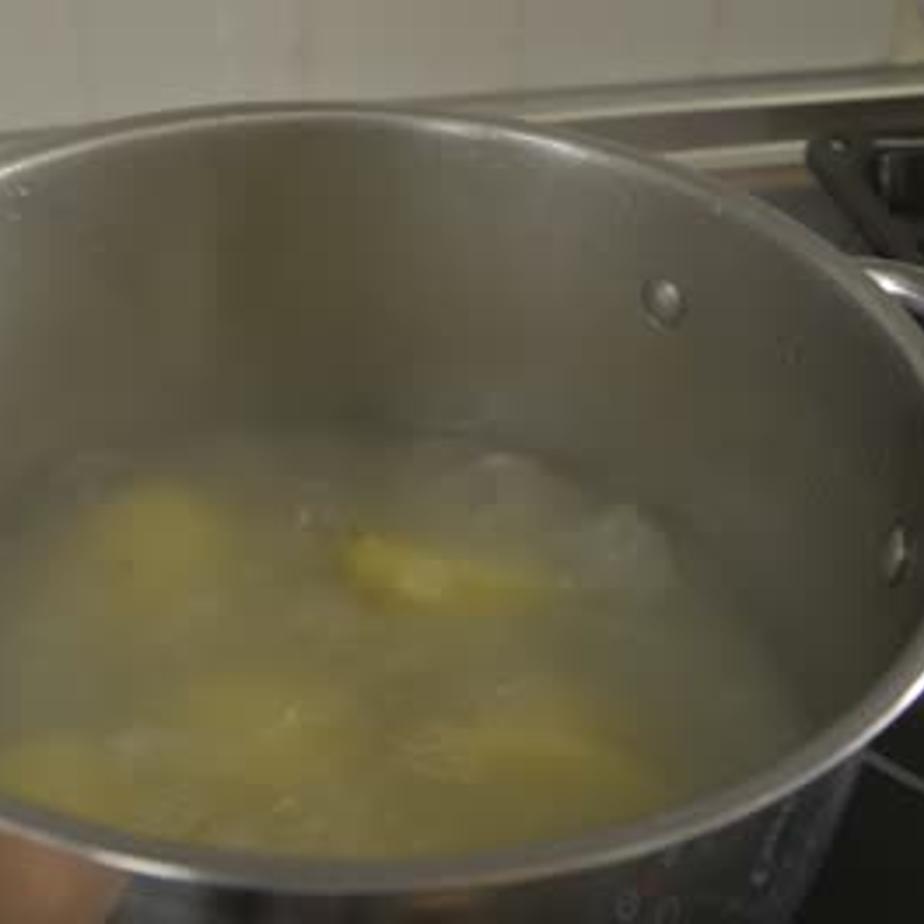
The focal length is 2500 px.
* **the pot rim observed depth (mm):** 407
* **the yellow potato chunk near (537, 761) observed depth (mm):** 544
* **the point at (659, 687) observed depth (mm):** 585
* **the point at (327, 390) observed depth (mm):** 640
